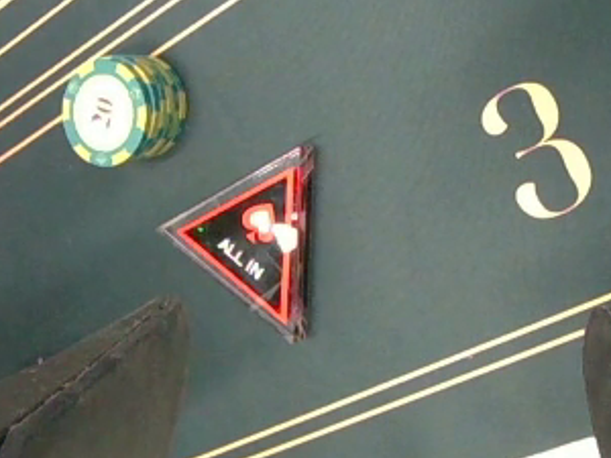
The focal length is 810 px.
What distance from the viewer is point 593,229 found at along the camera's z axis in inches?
9.58

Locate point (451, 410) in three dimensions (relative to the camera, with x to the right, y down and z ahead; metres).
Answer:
(0.051, 0.063, 0.274)

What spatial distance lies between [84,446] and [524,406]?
19.0 centimetres

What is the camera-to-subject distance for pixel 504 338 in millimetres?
262

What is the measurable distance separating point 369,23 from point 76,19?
0.425 ft

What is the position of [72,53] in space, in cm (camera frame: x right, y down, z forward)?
(-9.4, -7.1, 33.6)

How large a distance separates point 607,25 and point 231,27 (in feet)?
0.445

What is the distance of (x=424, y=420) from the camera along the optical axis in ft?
0.918

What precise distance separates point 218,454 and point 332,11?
0.580ft

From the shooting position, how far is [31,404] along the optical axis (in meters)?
0.096

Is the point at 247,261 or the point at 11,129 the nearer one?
the point at 247,261

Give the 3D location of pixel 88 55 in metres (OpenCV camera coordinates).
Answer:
(-0.086, -0.070, 0.332)

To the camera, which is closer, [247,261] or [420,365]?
[420,365]

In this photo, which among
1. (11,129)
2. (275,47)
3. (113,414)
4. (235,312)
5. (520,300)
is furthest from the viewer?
(11,129)

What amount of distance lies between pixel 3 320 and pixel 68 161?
8.2 cm

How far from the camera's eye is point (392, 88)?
271mm

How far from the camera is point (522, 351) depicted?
260 millimetres

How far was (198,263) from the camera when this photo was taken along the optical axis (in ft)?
1.040

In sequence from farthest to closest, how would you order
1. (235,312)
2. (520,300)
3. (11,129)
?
(11,129) → (235,312) → (520,300)

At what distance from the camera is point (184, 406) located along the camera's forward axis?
0.329 metres

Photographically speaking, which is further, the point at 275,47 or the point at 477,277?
the point at 275,47

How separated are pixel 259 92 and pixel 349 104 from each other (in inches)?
1.44

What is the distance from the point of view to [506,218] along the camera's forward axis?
0.842 feet
